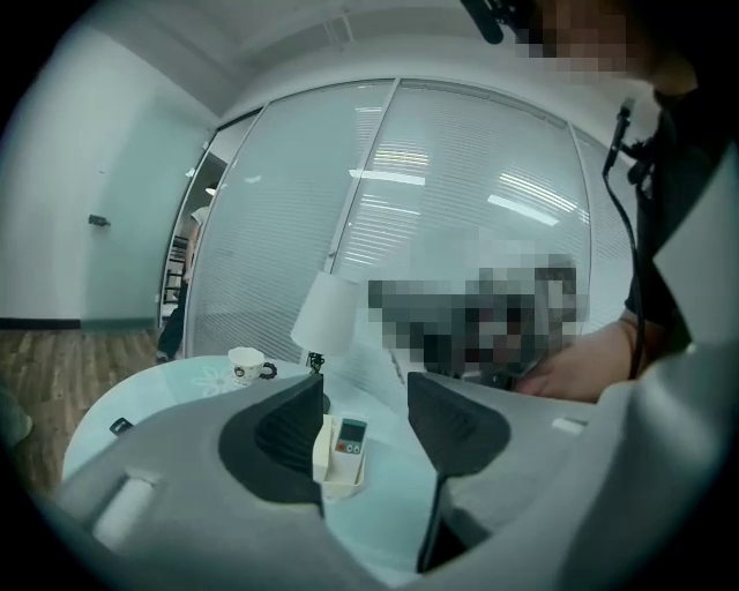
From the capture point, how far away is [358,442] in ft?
0.83

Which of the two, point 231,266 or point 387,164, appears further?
point 231,266

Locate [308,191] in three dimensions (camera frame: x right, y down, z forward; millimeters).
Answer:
(-279, -477, 732)

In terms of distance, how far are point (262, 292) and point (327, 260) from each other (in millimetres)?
377

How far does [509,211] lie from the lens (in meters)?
0.53

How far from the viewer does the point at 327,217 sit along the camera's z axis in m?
0.70

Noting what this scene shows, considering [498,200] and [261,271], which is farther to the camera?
[261,271]

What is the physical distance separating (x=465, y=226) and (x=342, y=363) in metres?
0.71

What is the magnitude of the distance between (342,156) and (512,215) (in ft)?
2.57

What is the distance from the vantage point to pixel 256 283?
775 mm

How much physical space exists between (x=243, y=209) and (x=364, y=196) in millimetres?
742

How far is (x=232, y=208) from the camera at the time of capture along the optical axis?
0.86 metres

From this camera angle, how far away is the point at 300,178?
2.458 ft

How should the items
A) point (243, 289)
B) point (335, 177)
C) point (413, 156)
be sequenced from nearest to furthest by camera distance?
point (413, 156)
point (335, 177)
point (243, 289)

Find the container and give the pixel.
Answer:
(323,469)

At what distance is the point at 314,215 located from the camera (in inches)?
28.22

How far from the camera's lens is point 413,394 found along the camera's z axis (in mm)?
84

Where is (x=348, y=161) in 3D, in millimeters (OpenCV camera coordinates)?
(-92, -609, 695)

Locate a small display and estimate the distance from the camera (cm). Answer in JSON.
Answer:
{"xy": [350, 439], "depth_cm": 25.3}
